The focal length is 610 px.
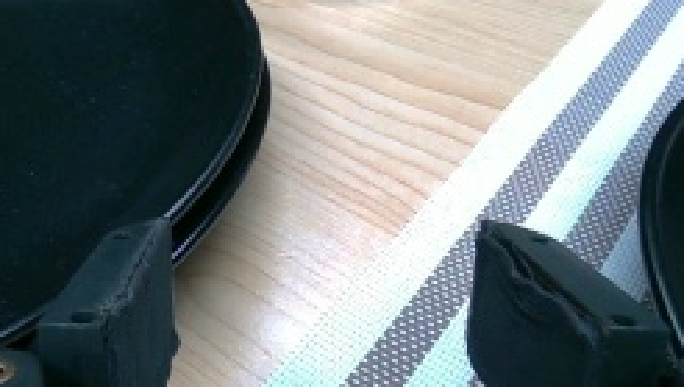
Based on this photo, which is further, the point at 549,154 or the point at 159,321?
the point at 549,154

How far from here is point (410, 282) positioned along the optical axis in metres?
0.159

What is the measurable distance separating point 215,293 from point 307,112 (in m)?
0.082

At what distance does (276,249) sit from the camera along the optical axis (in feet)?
0.549

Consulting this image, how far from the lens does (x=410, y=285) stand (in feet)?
0.518

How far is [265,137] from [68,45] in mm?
79

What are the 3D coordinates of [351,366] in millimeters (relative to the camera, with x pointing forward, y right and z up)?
(140, 2, -41)

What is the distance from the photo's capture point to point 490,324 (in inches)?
3.75

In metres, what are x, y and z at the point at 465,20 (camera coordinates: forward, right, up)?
(0.256, 0.049, 0.069)

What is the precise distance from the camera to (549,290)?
0.082 m

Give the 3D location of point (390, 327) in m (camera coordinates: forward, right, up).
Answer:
(0.149, 0.012, -0.033)

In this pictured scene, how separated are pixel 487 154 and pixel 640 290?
60 mm

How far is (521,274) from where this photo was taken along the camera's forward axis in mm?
88

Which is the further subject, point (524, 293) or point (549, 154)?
point (549, 154)

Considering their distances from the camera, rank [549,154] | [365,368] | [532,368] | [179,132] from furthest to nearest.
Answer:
[549,154] > [179,132] > [365,368] > [532,368]

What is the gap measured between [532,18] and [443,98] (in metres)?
0.066

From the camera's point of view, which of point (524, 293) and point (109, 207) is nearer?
point (524, 293)

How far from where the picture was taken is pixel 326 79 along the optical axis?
0.749 ft

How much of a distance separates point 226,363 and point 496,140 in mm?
112

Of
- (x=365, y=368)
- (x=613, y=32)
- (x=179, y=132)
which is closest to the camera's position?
(x=365, y=368)

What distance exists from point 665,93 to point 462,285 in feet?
0.369

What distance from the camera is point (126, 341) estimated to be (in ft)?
0.234

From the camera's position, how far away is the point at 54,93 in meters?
0.190
